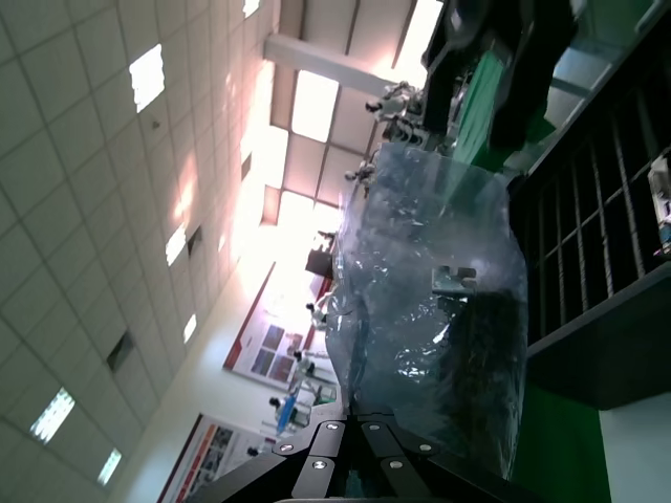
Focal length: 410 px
The real-world distance between point 166,419 and point 563,264 is approximately 806.5 cm.
Seen from the camera, point 563,264 lies at a depth of 51.2 cm.
The distance from the camera to point 600,331 is 39.4 cm.
Relative to the camera, point 166,419 sits at a depth of 725.6 cm.
distance from point 84,227 to point 593,463 is roughly 445.2 cm
Point 84,227 is at a depth of 404.4 cm.
